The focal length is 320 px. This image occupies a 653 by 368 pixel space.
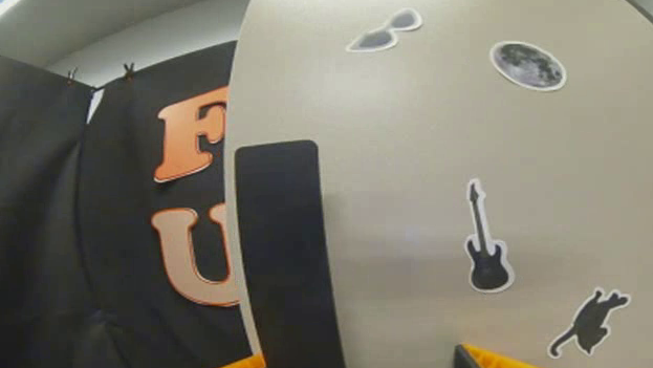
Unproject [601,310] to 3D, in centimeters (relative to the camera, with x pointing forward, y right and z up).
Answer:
(12.0, 16.6, -7.8)

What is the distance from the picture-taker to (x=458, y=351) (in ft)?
0.405

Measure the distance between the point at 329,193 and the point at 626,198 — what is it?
19.0 cm

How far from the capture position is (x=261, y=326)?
0.113 m

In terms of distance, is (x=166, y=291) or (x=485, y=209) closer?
(x=485, y=209)

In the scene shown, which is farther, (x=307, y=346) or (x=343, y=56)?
(x=343, y=56)

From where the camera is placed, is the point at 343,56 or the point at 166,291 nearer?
the point at 343,56

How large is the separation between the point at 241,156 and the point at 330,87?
0.253 feet

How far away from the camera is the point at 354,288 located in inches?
5.86

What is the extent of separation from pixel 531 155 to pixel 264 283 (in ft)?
0.508

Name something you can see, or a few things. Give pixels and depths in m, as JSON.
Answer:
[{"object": "cat", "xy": [587, 323], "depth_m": 0.121}, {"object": "guitar", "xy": [478, 246], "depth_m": 0.144}]

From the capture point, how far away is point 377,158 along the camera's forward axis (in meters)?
0.160

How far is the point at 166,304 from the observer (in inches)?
29.71

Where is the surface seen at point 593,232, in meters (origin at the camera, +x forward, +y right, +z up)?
(0.133, 0.154, -0.023)

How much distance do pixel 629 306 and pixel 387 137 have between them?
203mm

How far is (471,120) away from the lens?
0.519 feet

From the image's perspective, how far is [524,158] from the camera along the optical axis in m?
0.149

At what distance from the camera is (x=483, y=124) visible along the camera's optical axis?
0.514 feet
